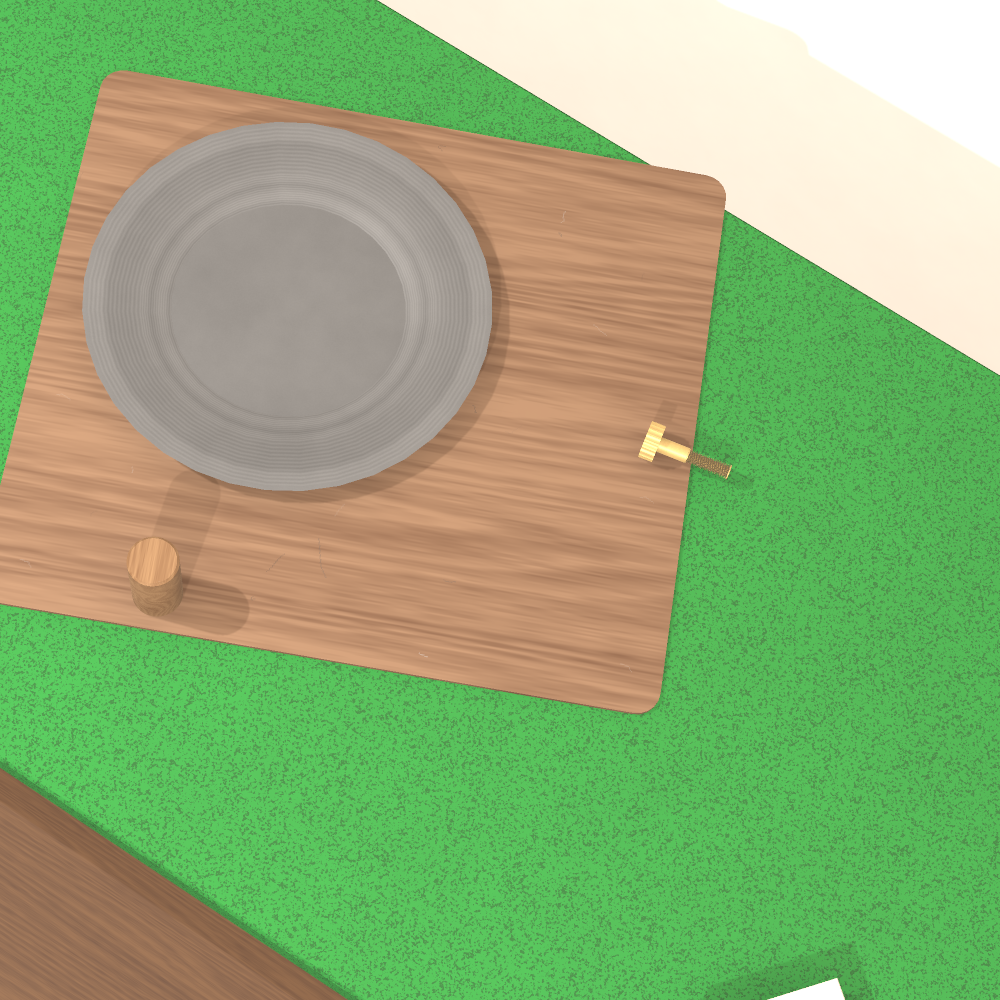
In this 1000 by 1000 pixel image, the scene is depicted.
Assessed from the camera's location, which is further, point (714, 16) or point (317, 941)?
point (714, 16)

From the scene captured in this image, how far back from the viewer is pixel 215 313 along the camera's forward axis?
1.46 meters

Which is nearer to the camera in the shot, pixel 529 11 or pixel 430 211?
pixel 430 211

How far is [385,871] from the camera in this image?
1.35m

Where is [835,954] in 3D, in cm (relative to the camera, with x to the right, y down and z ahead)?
(19.6, 26.5, 135.6)

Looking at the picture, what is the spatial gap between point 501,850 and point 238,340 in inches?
14.12

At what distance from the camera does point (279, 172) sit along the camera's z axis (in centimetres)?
149.3

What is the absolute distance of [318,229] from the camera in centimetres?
148.8

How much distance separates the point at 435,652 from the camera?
1397mm

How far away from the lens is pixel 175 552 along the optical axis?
4.408ft

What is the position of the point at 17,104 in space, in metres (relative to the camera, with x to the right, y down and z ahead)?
(-0.313, -0.256, 1.508)

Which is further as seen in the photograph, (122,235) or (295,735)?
(122,235)

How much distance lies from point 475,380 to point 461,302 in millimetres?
55

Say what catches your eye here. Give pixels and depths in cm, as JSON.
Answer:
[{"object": "cylinder", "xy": [155, 576], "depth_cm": 133.7}]

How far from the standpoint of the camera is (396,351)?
1.46m

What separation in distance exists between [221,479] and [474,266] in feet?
0.71

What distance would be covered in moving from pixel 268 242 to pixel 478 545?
0.24 metres

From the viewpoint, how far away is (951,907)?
54.04 inches
